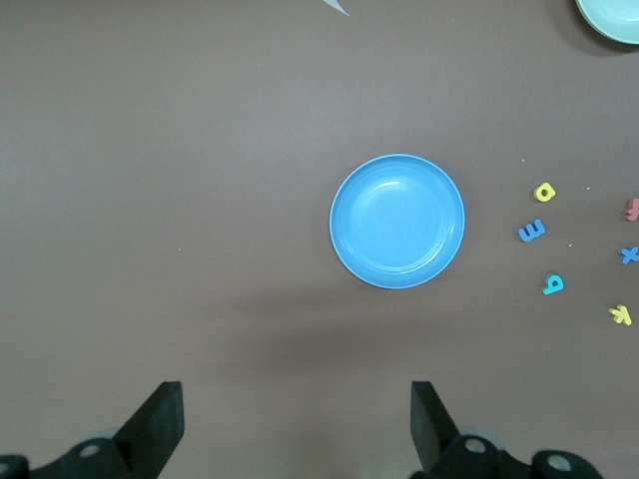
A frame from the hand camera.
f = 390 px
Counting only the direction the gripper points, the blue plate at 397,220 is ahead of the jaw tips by 17 in.
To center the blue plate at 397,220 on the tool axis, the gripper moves 5 in right and 2 in up.
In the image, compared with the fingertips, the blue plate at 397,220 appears higher.
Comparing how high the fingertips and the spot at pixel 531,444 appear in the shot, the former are higher.
